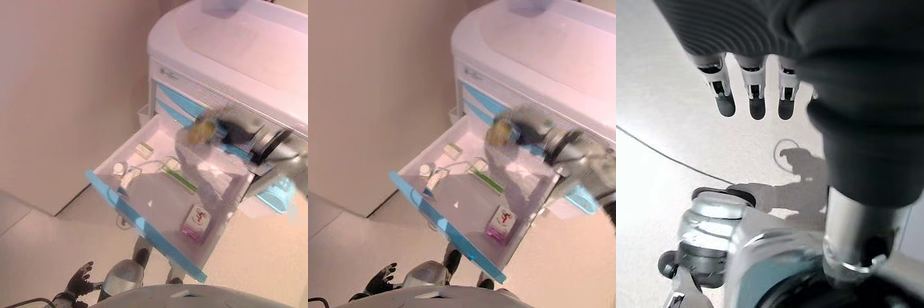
Of the two, the pale floor at (623, 147) and the spot at pixel (814, 179), the one nearest the camera is the pale floor at (623, 147).
The depth of the spot at pixel (669, 102) is 597 mm.
The depth of the spot at pixel (688, 201) is 562 mm.
